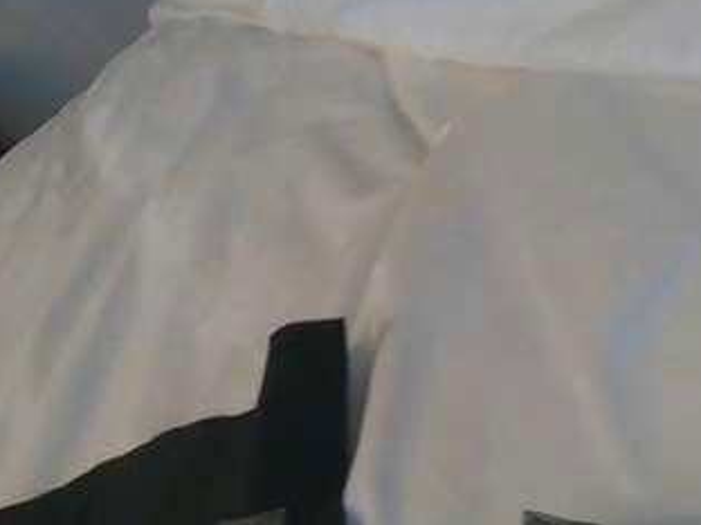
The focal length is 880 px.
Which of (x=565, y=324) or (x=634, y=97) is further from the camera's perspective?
(x=634, y=97)

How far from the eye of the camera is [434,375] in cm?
31.0

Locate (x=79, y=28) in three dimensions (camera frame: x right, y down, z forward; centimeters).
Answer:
(-97.8, -84.3, 327.1)

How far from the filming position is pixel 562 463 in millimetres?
256

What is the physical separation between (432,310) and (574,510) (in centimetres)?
10.8

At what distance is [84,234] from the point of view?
0.737m

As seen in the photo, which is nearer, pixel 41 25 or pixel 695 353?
pixel 695 353

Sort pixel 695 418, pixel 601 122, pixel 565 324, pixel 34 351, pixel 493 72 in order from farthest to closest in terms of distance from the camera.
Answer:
pixel 34 351
pixel 493 72
pixel 601 122
pixel 565 324
pixel 695 418

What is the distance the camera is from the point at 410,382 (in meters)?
0.315

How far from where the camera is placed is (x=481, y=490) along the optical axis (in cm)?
26.7

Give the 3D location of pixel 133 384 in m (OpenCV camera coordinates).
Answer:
(-0.121, 0.069, 0.491)

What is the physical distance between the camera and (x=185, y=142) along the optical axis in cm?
70.8

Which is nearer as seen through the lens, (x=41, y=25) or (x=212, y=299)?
(x=212, y=299)

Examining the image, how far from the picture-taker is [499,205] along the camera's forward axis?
0.359 meters

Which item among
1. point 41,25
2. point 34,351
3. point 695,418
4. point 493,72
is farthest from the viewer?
point 41,25

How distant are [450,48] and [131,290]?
0.845ft

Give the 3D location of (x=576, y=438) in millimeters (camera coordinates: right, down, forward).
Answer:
(68, 53, 259)

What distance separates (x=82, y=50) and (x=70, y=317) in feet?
9.530

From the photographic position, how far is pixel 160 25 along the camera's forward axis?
4.284 ft

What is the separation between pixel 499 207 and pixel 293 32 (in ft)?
1.641

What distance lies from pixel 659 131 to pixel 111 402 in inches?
12.66

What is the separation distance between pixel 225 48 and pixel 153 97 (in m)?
0.083

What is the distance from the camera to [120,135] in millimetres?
876
